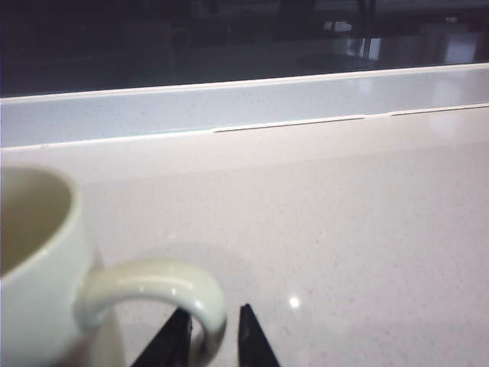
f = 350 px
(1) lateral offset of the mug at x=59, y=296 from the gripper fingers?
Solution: 1.4 inches left
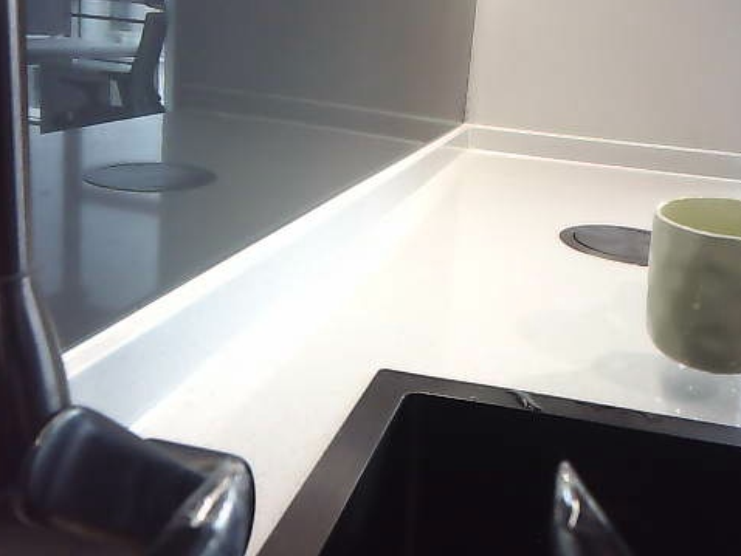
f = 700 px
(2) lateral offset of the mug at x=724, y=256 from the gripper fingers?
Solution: 6.3 inches right
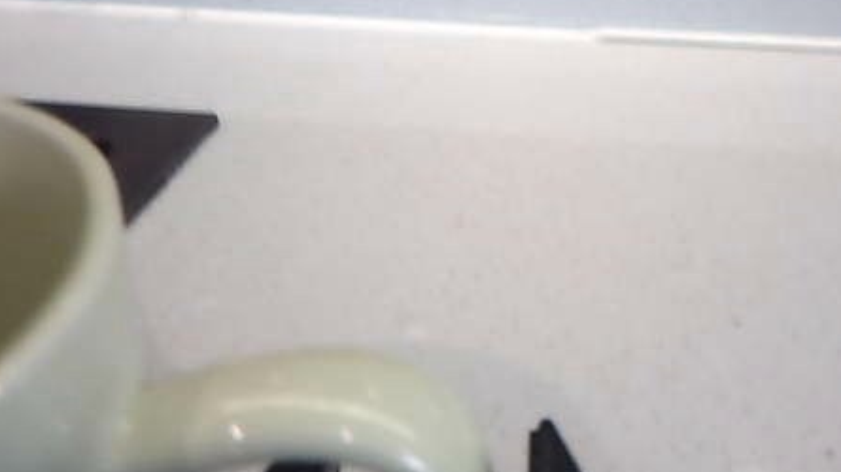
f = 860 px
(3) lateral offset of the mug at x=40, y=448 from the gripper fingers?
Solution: 1.2 inches left
